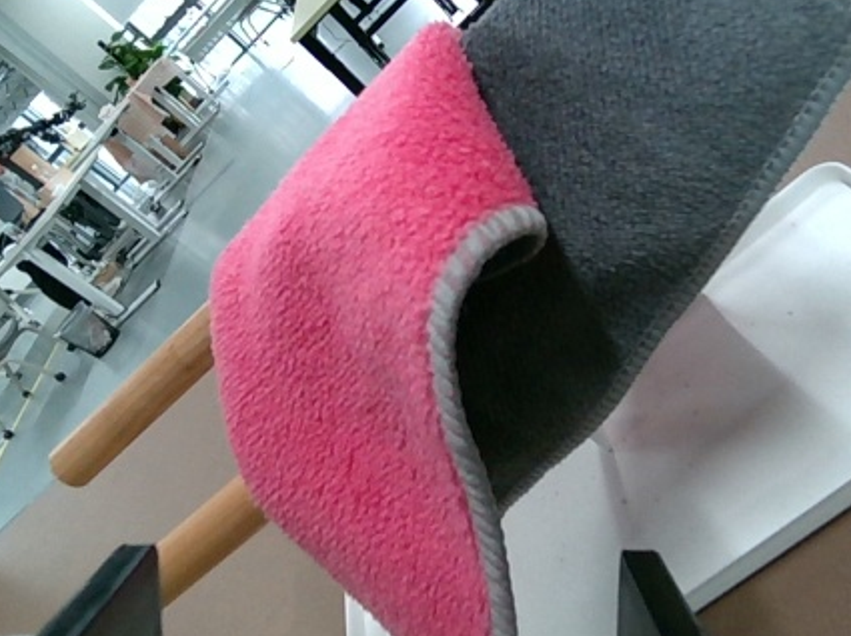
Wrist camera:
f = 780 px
Prompt: I need to point straight at the cloth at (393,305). How much left/right, how much up/down? A rough figure will do.
Response: 0.00 m to the right, then 0.06 m up

